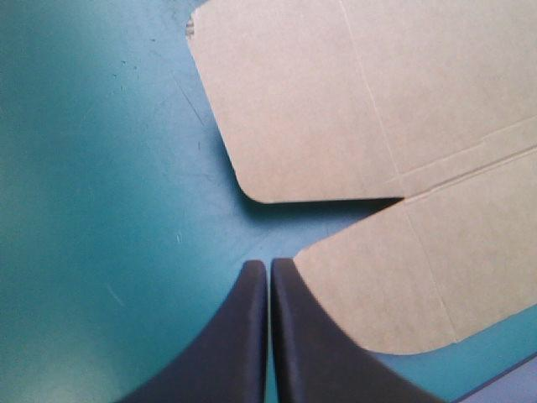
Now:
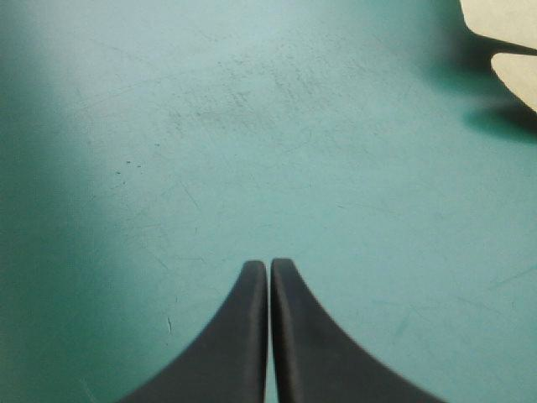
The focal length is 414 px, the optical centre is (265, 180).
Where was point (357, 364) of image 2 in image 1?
on the gripper
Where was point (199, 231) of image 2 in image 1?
[202, 145]
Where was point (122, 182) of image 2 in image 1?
[121, 85]
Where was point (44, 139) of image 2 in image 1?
[30, 28]
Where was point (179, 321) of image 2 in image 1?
[188, 235]
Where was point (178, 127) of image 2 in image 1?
[175, 13]
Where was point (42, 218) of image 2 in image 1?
[45, 127]
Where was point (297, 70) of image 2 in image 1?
out of view
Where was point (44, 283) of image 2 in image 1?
[60, 196]
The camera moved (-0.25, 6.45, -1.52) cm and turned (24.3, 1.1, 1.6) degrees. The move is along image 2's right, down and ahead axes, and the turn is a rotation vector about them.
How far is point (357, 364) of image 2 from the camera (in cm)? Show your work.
In image 1: it moves with the camera, so can't triangulate
Depth ≈ 6.8 cm
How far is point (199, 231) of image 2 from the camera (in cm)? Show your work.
In image 1: (202, 145)
Lens distortion: small
Corrected for the turn = (202, 145) rotated by (-24.3, -1.1, -1.6) degrees = (191, 329)
Shift in y = 329 - 231 = 98 px
Pixels from centre = 329 - 180 = 149 px
Depth = (focal length × move down - pixels from centre × move ahead) / shift = (414 × 6.45 - 149 × (-1.52)) / 98 = (2670.3 - (-226.48)) / 98 = 2896.78 / 98 = 29.6 cm
